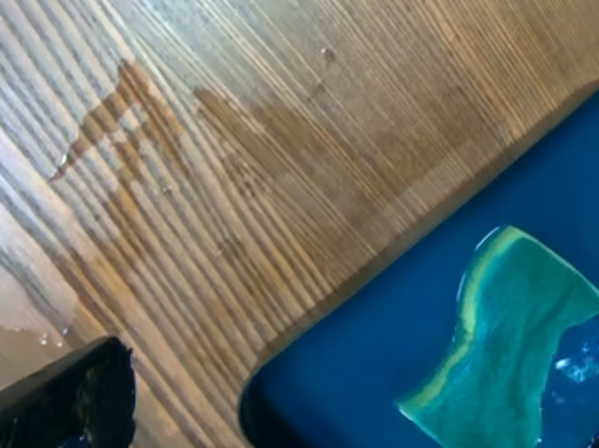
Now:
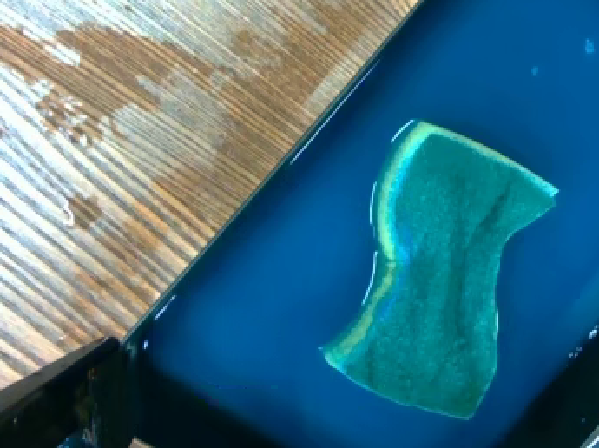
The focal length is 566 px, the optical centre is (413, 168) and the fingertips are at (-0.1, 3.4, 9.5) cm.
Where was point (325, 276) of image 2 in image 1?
[411, 339]
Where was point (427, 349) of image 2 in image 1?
[492, 413]
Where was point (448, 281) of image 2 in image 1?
[516, 357]
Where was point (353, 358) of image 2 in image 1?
[428, 411]
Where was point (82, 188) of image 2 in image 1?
[237, 230]
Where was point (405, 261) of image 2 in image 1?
[483, 336]
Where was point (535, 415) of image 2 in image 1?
out of view
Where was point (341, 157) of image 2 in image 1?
[447, 243]
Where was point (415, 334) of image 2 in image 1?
[483, 398]
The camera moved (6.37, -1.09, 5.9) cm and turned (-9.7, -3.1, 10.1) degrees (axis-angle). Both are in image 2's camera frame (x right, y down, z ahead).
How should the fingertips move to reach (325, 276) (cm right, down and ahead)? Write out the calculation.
In image 1: (411, 339)
Lens distortion: small
Corrected for the turn = (411, 339) rotated by (9.7, 3.1, -10.1) degrees = (462, 235)
Parallax in x = 462 − 325 = 137 px
Pixels from centre = 462 − 413 = 49 px
Depth = (focal length × move right − pixels from centre × move ahead) ÷ parallax = (566 × 6.37 − 49 × 5.9) ÷ 137 = (3605.42 − 289.1) ÷ 137 = 3316.32 ÷ 137 = 24.2 cm
Right of the camera = (x − centre x) × depth ÷ focal length = (325 − 413) × 24.2 ÷ 566 = -3.8 cm
Down from the camera = (y − centre y) × depth ÷ focal length = (276 − 168) × 24.2 ÷ 566 = 4.6 cm
From the fingertips = (right, down, depth) − fingertips = (-3.8, 4.6, 24.2) − (-0.1, 3.4, 9.5) = (-3.7, 1.2, 14.7) cm
Would closing now pinch that exact spot? no
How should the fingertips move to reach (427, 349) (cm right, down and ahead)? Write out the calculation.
In image 1: (492, 413)
Lens distortion: small
Corrected for the turn = (492, 413) rotated by (9.7, 3.1, -10.1) degrees = (550, 289)
Parallax in x = 550 − 427 = 123 px
Pixels from centre = 550 − 413 = 137 px
Depth = (focal length × move right − pixels from centre × move ahead) ÷ parallax = (566 × 6.37 − 137 × 5.9) ÷ 123 = (3605.42 − 808.3) ÷ 123 = 2797.12 ÷ 123 = 22.7 cm
Right of the camera = (x − centre x) × depth ÷ focal length = (427 − 413) × 22.7 ÷ 566 = 0.6 cm
Down from the camera = (y − centre y) × depth ÷ focal length = (349 − 168) × 22.7 ÷ 566 = 7.3 cm
From the fingertips = (right, down, depth) − fingertips = (0.6, 7.3, 22.7) − (-0.1, 3.4, 9.5) = (0.7, 3.9, 13.2) cm
Would closing now pinch that exact spot? no
